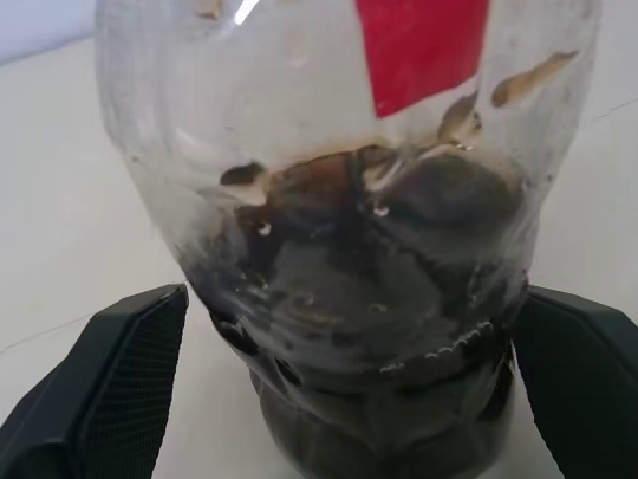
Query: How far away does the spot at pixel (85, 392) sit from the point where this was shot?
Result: The camera sees the spot at pixel (85, 392) at a depth of 6.0 cm.
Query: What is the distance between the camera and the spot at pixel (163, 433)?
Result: Relative to the camera, the spot at pixel (163, 433) sits at a depth of 8.0 cm.
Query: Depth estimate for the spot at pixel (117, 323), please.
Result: In camera coordinates, the spot at pixel (117, 323) has a depth of 7.3 cm.
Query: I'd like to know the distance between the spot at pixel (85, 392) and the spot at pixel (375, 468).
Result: Measured in 3D, the distance from the spot at pixel (85, 392) to the spot at pixel (375, 468) is 5.1 cm.
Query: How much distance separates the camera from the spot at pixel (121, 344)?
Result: The distance from the camera to the spot at pixel (121, 344) is 6.9 cm.
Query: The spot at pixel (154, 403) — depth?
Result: From the lens, the spot at pixel (154, 403) is about 7.7 cm away.
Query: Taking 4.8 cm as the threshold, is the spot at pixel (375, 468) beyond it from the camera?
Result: Yes.
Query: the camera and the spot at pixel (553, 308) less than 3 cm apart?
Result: No.
